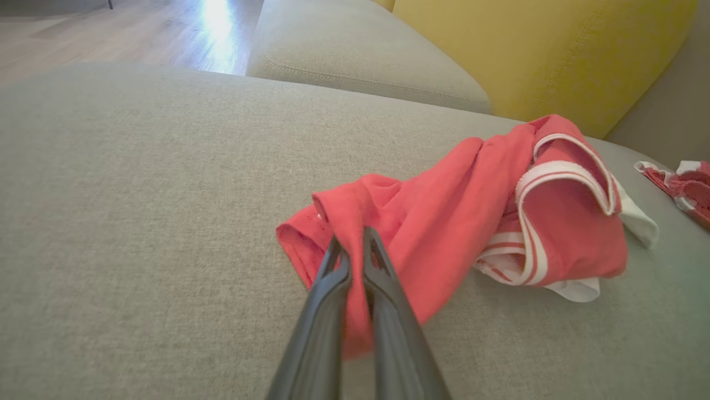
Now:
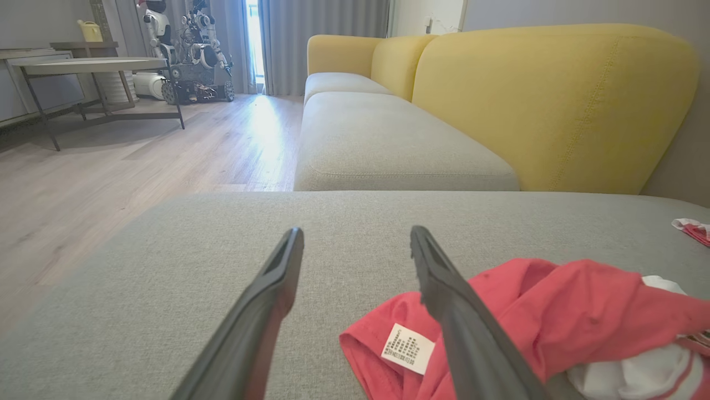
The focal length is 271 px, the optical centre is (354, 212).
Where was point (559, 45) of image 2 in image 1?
out of view
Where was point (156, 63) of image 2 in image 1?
out of view
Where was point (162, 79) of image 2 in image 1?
out of view
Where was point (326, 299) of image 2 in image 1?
[266, 187]
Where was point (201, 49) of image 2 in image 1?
out of view
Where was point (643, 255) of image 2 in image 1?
hidden
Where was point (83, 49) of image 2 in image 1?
out of view
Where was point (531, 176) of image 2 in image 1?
[505, 108]
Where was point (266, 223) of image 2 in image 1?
[196, 97]
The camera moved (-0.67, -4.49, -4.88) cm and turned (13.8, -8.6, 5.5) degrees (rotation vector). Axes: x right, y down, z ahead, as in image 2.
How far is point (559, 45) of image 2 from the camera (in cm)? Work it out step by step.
Same point in image 1: out of view, so can't triangulate
Estimated depth ≈ 62.7 cm
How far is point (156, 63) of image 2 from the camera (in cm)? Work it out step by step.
Same point in image 1: out of view, so can't triangulate
Estimated depth ≈ 171.0 cm
